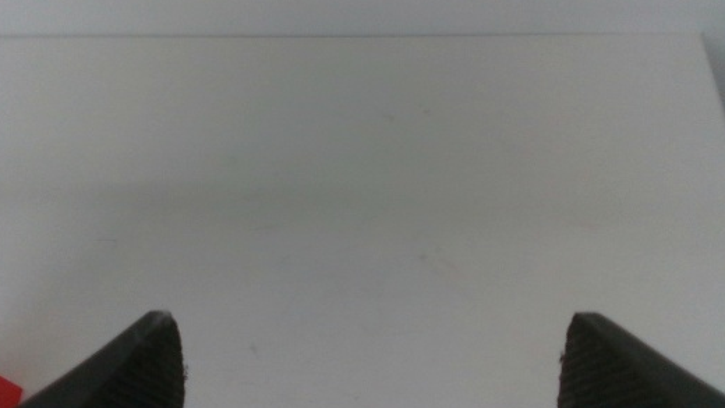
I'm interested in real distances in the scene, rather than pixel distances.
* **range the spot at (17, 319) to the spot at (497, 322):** 13.0 in
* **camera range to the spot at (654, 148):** 19.6 in
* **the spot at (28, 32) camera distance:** 23.1 in
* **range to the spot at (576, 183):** 19.0 in
